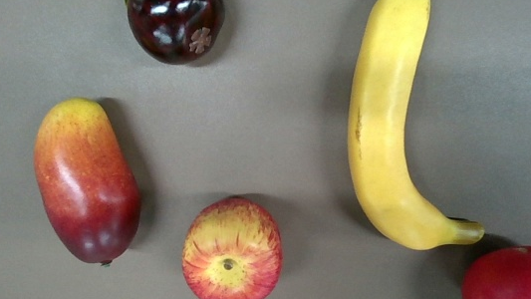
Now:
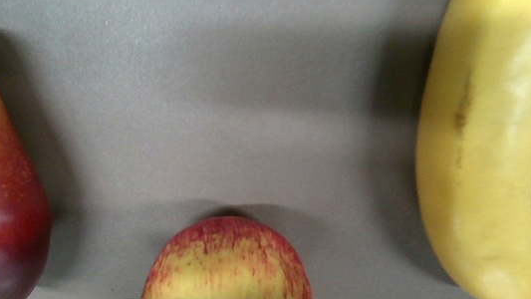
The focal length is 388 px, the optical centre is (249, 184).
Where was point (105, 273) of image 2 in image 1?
[169, 238]
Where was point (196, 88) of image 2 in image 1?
[220, 123]
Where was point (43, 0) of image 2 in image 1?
[136, 81]
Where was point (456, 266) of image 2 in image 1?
[372, 217]
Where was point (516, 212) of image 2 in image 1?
[397, 182]
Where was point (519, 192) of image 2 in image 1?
[396, 171]
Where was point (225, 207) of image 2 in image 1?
[236, 195]
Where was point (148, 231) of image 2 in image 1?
[195, 210]
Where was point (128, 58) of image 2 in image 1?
[182, 109]
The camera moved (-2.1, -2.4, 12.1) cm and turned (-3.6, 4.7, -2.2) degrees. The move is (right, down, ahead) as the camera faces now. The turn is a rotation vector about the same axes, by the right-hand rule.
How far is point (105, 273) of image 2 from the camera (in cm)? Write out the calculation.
Match in image 1: (169, 238)
Lens distortion: small
With the camera's turn undone = (169, 238) rotated by (3.6, -4.7, 2.2) degrees = (134, 210)
Shift in y = 210 − 273 = -63 px
Pixels from centre = 210 − 184 = 26 px
Depth = (focal length × move down − pixels from centre × move ahead) / shift = (388 × (-2.4) − 26 × 12.1) / (-63) = (-931.2 − 314.6) / (-63) = -1245.8 / (-63) = 19.8 cm
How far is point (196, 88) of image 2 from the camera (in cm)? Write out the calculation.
Match in image 1: (220, 123)
Lens distortion: small
With the camera's turn undone = (220, 123) rotated by (3.6, -4.7, 2.2) degrees = (190, 95)
Shift in y = 95 − 88 = 7 px, too small to triangulate
Estimated depth ≈ 16.5 cm
